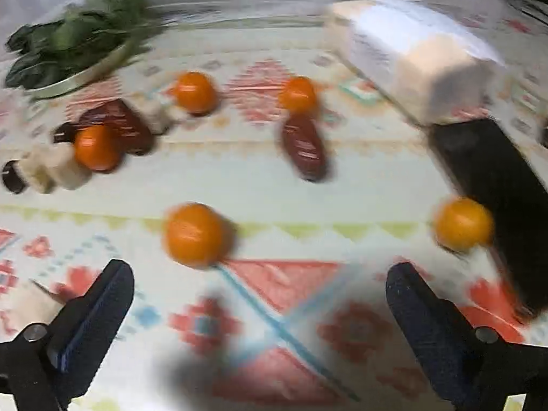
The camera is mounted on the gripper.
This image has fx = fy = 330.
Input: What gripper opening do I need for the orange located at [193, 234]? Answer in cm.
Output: The orange located at [193, 234]: about 3.5 centimeters.
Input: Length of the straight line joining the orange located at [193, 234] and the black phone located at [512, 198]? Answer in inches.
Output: 8.0 inches or so.
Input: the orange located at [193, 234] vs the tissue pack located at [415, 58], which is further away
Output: The tissue pack is more distant.
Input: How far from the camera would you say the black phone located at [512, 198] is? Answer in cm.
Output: It's roughly 17.3 centimeters from the lens.
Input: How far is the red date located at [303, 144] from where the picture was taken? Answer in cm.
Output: Looks like 20.7 centimeters.
